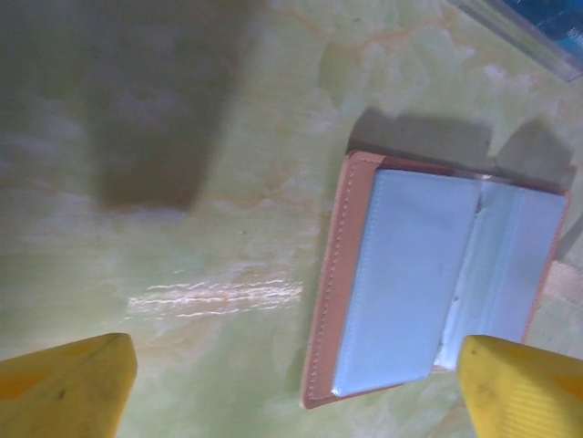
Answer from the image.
Operator: What is the distance between the camera and the wallet at (x=440, y=251), in centimetres? Round it.
Robot: 15 cm
Operator: What's the horizontal offset of the wallet at (x=440, y=251) from the tool tip in this view, in centimetres? Round it.
Robot: Right 6 cm
